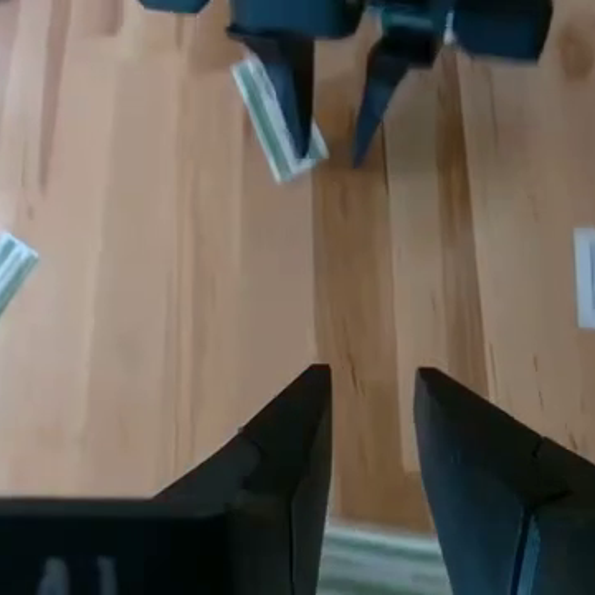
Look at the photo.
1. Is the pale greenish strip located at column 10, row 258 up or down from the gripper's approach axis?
down
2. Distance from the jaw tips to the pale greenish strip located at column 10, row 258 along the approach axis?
23.7 centimeters
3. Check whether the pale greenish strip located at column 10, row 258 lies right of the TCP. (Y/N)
N
